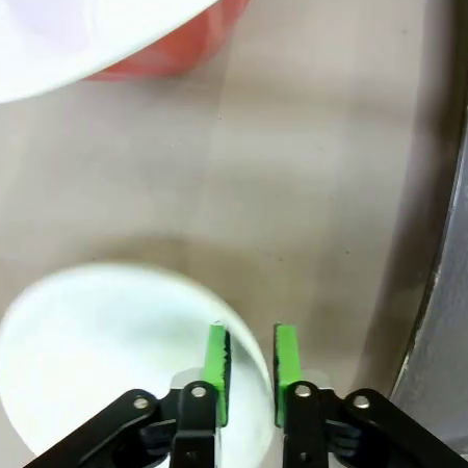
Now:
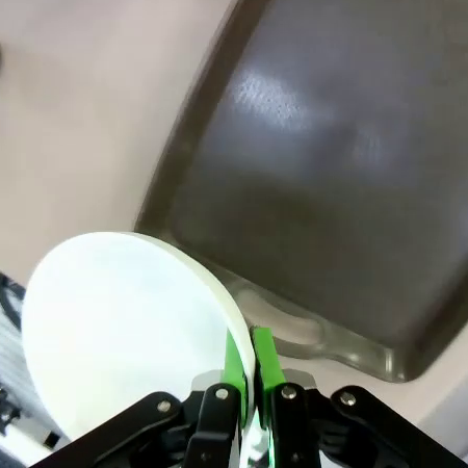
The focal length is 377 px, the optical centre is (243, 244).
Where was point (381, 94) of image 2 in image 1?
out of view
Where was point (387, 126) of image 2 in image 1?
out of view
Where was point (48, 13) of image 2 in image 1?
[45, 187]
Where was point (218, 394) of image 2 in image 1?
on the gripper
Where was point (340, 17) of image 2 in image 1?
out of view
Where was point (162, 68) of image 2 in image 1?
[333, 250]
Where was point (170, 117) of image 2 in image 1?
[361, 324]
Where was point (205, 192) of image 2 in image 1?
[425, 399]
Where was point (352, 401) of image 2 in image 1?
on the gripper
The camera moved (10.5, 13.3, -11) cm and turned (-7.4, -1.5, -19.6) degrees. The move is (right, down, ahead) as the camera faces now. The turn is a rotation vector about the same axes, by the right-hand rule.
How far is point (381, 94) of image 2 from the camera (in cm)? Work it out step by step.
Match in image 1: out of view, so can't triangulate
Estimated depth ≈ 24.5 cm
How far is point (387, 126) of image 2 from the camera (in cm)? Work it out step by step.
Match in image 1: out of view, so can't triangulate
Estimated depth ≈ 25.4 cm
